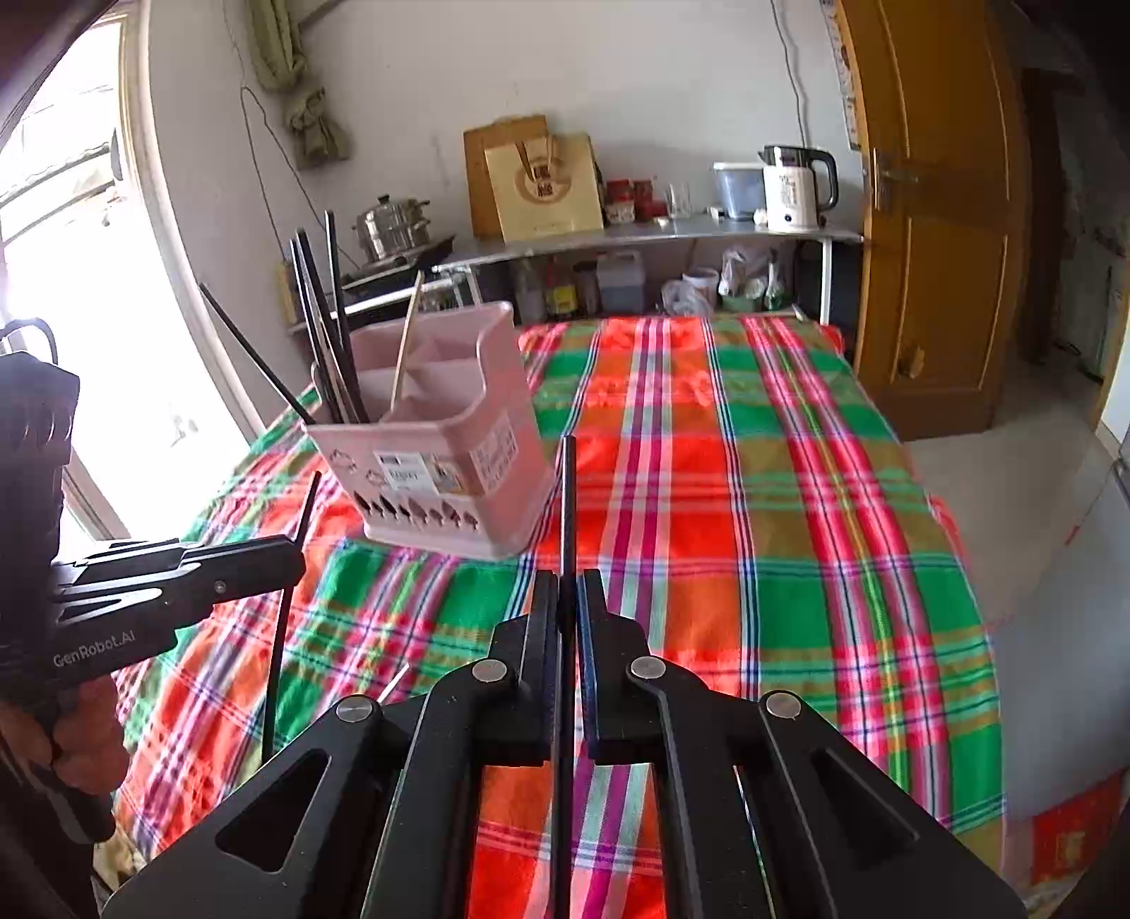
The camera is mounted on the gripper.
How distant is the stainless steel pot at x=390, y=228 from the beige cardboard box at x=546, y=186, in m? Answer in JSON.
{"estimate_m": 0.535}
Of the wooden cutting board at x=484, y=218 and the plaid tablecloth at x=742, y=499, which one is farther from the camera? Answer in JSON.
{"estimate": "wooden cutting board"}
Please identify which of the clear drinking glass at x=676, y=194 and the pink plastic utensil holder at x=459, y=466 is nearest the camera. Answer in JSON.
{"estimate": "pink plastic utensil holder"}
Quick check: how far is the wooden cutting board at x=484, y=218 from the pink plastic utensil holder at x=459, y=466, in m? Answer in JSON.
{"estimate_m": 1.481}
